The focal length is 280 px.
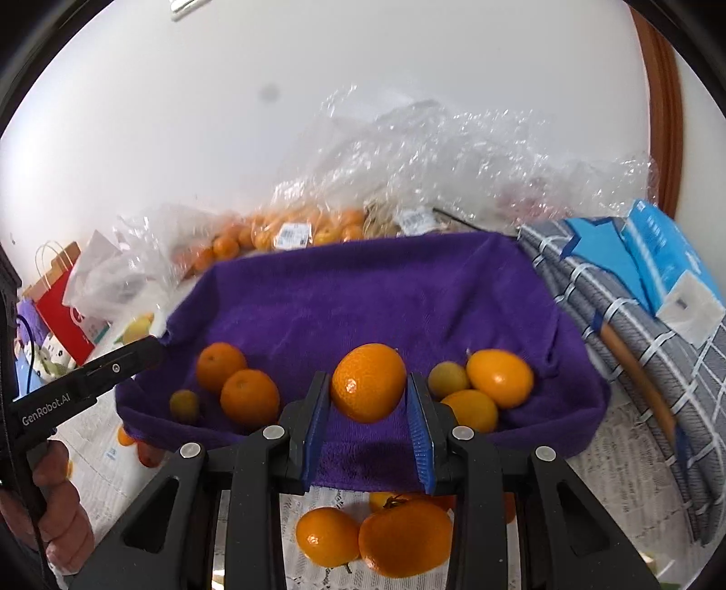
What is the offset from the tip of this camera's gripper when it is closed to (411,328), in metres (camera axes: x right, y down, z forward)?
(0.033, -0.021, 0.086)

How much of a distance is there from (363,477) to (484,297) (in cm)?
16.8

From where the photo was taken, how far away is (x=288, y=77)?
29.5cm

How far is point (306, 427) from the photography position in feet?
0.268

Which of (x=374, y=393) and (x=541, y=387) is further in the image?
(x=541, y=387)

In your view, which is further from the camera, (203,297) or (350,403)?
(203,297)

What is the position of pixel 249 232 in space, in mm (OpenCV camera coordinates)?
(-181, -118, 389)

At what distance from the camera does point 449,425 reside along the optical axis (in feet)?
0.274

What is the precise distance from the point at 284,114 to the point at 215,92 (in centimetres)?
14.1

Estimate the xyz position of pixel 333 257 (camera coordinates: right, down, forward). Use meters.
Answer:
(-0.035, -0.053, 0.282)

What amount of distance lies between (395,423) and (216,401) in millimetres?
134

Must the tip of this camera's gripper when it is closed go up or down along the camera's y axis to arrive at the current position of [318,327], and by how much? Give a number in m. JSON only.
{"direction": "up", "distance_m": 0.021}

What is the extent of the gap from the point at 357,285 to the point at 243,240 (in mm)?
228

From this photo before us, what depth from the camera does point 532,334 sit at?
168mm

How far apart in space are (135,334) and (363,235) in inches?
13.04

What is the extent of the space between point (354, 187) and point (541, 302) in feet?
0.913

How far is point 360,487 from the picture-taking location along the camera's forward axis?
126 millimetres

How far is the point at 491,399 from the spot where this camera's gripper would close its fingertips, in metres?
0.067

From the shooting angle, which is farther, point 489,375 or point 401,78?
point 401,78

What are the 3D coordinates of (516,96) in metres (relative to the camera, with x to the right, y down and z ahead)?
(0.215, -0.309, 0.276)

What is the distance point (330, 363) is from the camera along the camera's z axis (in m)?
0.202

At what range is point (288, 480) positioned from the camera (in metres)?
0.065

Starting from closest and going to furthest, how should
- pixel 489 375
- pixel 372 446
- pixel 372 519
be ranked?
pixel 372 519, pixel 372 446, pixel 489 375

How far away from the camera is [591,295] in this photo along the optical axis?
0.157 meters

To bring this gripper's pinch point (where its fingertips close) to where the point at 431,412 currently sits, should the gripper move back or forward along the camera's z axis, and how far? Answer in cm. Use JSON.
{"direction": "back", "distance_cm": 4.0}

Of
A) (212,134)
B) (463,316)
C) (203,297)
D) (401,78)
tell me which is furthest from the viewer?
(212,134)

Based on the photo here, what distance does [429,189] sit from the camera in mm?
323
